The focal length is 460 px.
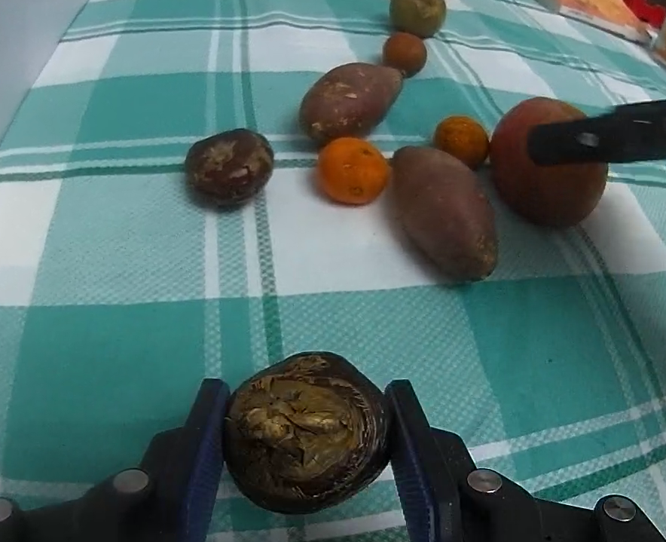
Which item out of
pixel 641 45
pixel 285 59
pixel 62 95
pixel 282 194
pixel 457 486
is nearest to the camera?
pixel 457 486

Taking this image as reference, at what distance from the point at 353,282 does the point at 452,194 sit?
5.4 cm

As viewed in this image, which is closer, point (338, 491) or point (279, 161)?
point (338, 491)

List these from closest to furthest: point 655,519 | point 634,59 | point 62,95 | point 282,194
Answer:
point 655,519 < point 282,194 < point 62,95 < point 634,59

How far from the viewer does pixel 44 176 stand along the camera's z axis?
200 mm

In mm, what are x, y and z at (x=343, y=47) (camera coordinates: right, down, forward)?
(10, -167, 320)

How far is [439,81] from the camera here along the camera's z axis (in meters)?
0.31

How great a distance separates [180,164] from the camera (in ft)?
0.71

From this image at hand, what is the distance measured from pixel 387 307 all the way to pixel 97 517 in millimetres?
138

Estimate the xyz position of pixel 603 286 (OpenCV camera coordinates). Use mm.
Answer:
(139, 8, 209)

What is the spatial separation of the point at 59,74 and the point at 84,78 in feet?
0.08

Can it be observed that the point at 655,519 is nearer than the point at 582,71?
Yes

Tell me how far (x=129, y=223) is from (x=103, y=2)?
1.023ft

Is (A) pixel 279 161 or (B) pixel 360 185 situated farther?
(A) pixel 279 161

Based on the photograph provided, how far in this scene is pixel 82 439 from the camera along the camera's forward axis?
0.431 feet

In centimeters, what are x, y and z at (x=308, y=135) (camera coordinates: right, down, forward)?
(-1.2, -6.7, 22.4)

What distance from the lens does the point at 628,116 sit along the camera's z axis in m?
0.14

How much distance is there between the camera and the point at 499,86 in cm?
32.3

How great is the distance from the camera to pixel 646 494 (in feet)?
0.47

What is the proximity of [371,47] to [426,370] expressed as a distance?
26.3 cm

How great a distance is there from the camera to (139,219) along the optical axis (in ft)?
0.63

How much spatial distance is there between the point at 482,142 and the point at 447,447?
0.616 ft

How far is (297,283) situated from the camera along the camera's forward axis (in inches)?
7.27
